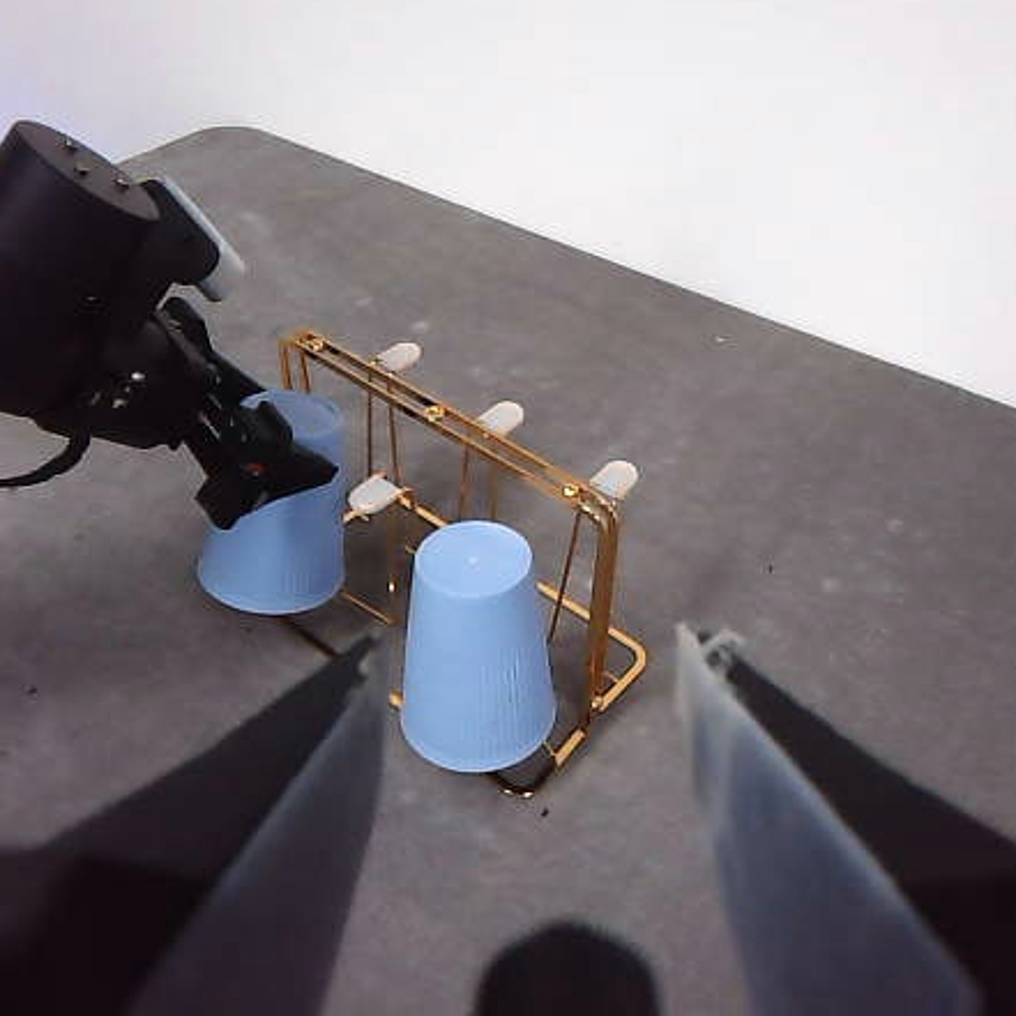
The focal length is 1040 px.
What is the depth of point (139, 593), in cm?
63.7
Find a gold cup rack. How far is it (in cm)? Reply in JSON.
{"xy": [307, 349], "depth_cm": 54.0}
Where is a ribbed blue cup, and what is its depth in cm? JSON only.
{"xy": [475, 683], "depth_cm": 48.9}
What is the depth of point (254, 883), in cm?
8.3
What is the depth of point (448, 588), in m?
0.469
